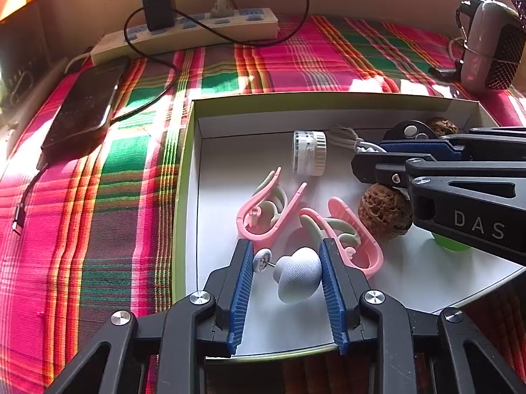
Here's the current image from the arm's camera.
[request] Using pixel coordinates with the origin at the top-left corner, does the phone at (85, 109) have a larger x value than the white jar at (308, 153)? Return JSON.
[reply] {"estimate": "no"}
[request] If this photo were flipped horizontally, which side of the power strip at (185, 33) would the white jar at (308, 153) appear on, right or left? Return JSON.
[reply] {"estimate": "left"}
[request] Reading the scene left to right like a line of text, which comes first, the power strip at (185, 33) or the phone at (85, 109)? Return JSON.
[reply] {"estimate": "the phone"}
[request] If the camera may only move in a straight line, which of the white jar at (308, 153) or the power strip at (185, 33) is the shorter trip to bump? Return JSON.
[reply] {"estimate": "the white jar"}
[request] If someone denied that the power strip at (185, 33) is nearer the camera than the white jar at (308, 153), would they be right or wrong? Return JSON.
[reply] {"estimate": "right"}
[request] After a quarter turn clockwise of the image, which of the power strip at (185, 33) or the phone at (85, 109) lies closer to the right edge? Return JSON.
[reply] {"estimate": "the power strip"}
